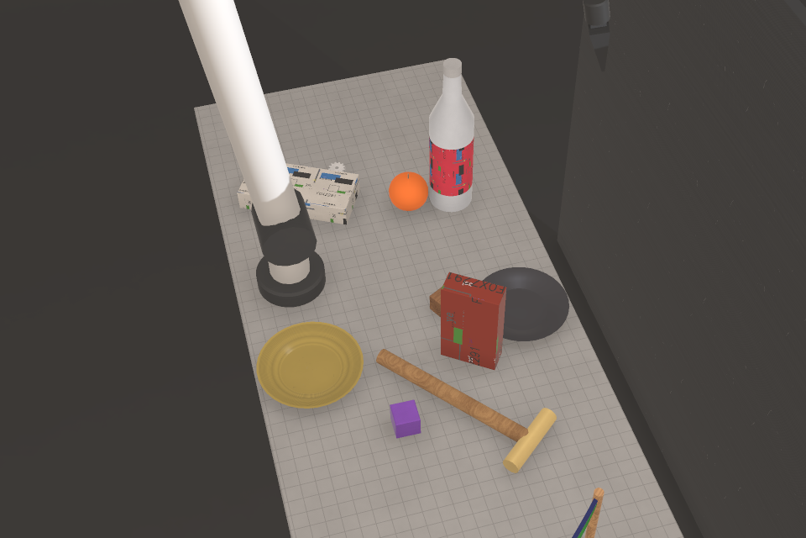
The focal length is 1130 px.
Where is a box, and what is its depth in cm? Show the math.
Position in the image: (472, 320)
Endpoints: (440, 318), (503, 323)
Apparent size = sqrt((503 - 440)^2 + (323 - 318)^2) = 63 px
Real size: about 9.9 cm
Distance from the camera = focal length * real size / apparent size = 1130 * 9.9 / 63 = 177.6 cm
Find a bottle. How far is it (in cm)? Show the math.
Position in the image: (451, 144)
Endpoints: (429, 134), (473, 134)
Apparent size = 473 - 429 = 44 px
Real size: about 7.3 cm
Distance from the camera = focal length * real size / apparent size = 1130 * 7.3 / 44 = 187.5 cm
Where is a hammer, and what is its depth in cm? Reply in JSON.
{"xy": [477, 410], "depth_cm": 170.1}
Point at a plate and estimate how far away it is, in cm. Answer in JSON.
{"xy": [531, 303], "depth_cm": 186.1}
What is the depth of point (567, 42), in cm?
334.7
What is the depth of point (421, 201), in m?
1.980
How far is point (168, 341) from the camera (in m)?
2.645
